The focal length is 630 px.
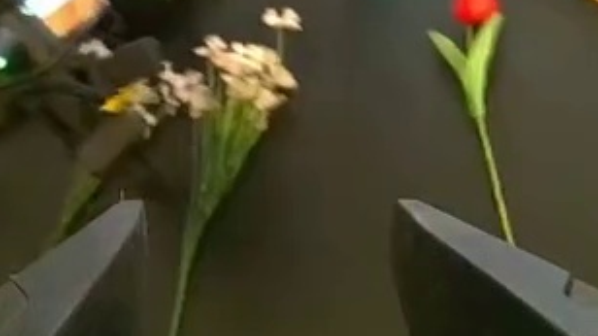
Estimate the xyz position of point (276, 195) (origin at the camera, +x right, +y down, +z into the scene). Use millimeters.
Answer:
(-22, 24, 574)

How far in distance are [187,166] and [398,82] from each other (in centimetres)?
22.2

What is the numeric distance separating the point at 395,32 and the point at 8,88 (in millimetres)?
370

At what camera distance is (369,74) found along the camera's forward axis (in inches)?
23.91

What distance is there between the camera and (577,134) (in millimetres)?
503

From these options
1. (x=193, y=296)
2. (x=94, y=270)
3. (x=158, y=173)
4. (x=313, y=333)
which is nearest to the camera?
(x=94, y=270)

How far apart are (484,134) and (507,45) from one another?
9.6cm

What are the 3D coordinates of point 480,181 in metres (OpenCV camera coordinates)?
(0.139, 0.009, 0.511)

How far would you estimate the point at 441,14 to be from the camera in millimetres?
613

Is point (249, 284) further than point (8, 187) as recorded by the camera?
No

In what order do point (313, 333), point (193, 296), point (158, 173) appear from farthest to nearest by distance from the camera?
1. point (158, 173)
2. point (193, 296)
3. point (313, 333)

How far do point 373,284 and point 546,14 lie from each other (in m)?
0.283

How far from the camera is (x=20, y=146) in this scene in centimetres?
75.2

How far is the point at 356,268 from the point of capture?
1.673ft

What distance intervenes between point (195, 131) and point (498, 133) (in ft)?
0.967

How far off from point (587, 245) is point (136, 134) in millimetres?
322

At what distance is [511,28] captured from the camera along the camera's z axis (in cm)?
57.6

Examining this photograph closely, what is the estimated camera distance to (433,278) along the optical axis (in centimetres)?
9.4

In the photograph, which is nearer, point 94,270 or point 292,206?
point 94,270

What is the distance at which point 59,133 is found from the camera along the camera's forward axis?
491 millimetres

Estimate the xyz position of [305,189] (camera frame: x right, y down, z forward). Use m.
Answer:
(0.004, 0.018, 0.565)

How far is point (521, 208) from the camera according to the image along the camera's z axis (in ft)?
1.605

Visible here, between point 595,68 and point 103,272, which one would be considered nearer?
point 103,272
